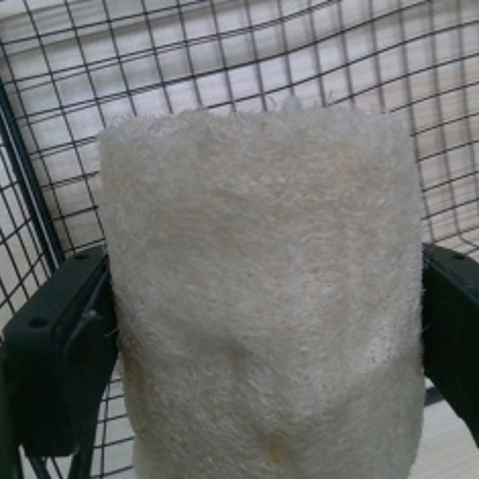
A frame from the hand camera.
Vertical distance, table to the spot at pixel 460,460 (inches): 0.0
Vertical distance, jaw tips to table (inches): 3.0
